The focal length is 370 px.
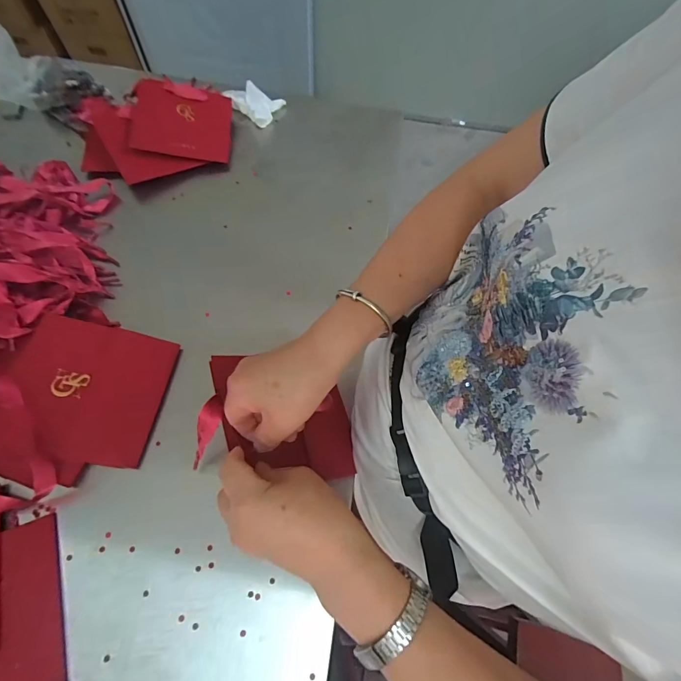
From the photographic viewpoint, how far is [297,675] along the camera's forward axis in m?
0.320

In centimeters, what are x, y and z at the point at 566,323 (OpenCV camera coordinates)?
(10.6, -0.8, 17.2)

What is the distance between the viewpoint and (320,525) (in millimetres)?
249

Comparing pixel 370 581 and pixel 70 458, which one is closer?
pixel 370 581

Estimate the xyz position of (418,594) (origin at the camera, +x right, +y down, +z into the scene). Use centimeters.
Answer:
(5.1, 16.5, 24.2)

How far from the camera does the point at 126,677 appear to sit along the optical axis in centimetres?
31.2

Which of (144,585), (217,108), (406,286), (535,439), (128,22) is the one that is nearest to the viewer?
(535,439)

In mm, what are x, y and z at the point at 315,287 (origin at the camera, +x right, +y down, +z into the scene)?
(-48, -103, 699)

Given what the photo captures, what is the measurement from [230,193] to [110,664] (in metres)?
0.572

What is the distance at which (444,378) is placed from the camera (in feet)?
0.843

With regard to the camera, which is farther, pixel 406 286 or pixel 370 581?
pixel 406 286

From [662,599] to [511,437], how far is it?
77 mm

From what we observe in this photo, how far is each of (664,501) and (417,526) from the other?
0.695 feet

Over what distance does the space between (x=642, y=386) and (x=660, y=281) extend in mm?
43

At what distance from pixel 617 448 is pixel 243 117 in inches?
28.50

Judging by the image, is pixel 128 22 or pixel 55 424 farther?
pixel 128 22

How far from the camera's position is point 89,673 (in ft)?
1.019

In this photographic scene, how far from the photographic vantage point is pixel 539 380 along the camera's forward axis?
0.190 metres

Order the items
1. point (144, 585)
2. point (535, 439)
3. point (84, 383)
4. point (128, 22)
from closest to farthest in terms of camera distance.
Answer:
1. point (535, 439)
2. point (144, 585)
3. point (84, 383)
4. point (128, 22)

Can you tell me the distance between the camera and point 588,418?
0.159 metres

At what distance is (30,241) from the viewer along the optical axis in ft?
1.415

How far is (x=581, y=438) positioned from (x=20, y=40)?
278.4cm

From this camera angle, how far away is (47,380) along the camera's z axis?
37.5 cm
